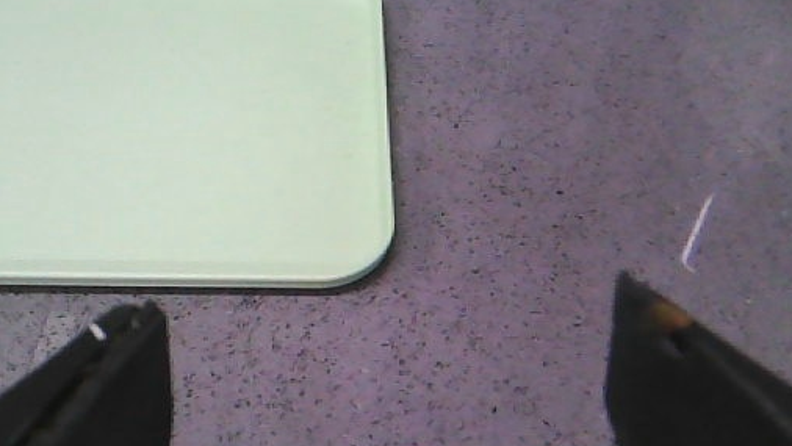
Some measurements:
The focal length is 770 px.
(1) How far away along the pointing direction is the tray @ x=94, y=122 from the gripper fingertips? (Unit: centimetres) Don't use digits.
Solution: Twenty-nine centimetres
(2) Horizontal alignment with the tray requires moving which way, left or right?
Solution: Left
